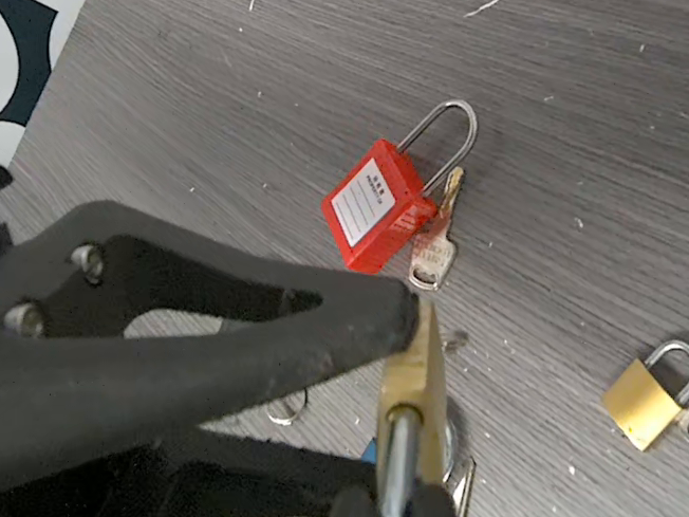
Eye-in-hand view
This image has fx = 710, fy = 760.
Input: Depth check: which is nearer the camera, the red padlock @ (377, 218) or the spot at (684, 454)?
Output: The spot at (684, 454)
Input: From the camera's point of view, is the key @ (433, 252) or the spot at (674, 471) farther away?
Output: The key @ (433, 252)
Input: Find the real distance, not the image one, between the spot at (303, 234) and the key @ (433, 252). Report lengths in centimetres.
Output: ~8.7 cm
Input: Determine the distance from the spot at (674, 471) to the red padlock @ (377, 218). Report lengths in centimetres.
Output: ~14.8 cm
